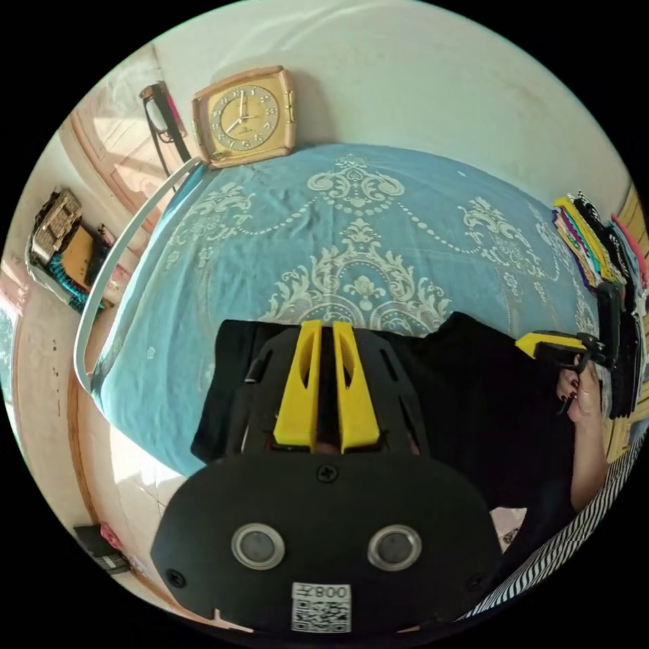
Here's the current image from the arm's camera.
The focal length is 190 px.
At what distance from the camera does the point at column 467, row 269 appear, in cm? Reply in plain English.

The point at column 467, row 269 has a depth from the camera of 38.0 cm.

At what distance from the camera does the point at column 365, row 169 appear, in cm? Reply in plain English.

The point at column 365, row 169 has a depth from the camera of 54.4 cm.

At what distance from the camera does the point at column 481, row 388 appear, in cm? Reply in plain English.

The point at column 481, row 388 has a depth from the camera of 27.5 cm.

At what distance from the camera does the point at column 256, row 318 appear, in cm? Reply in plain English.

The point at column 256, row 318 has a depth from the camera of 36.9 cm.

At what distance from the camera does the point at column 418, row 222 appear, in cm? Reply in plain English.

The point at column 418, row 222 has a depth from the camera of 43.7 cm.

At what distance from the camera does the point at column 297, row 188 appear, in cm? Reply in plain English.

The point at column 297, row 188 has a depth from the camera of 51.9 cm.

